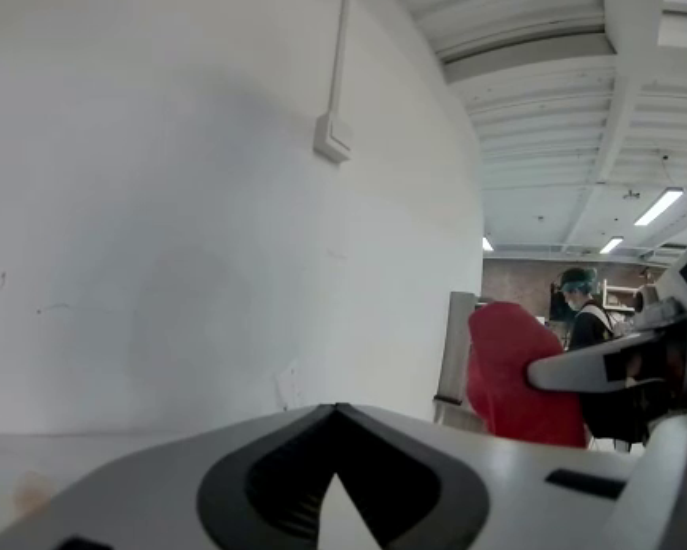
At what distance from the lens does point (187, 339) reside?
30.6 centimetres

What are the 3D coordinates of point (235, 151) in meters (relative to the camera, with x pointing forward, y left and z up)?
(0.357, 0.178, 0.210)

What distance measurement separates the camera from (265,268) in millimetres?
410

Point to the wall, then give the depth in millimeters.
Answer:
[140, 203], 255 millimeters

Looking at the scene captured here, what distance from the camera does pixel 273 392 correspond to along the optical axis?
1.369ft

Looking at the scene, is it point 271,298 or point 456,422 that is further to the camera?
point 456,422

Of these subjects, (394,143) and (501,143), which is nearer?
(394,143)

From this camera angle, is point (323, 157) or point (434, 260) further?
point (434, 260)

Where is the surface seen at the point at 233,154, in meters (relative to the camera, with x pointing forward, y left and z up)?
(0.354, 0.179, 0.203)

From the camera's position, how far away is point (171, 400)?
27.9cm

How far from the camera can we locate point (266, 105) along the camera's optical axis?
0.393 m

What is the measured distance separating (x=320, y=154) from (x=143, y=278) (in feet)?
1.378

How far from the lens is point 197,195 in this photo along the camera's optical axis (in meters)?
0.316

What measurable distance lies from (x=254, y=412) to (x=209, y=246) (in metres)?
0.308

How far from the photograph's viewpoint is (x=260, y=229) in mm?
401

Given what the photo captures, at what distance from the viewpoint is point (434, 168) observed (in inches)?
39.96

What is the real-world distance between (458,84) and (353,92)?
1338mm

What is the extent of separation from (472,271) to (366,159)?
51.62 inches
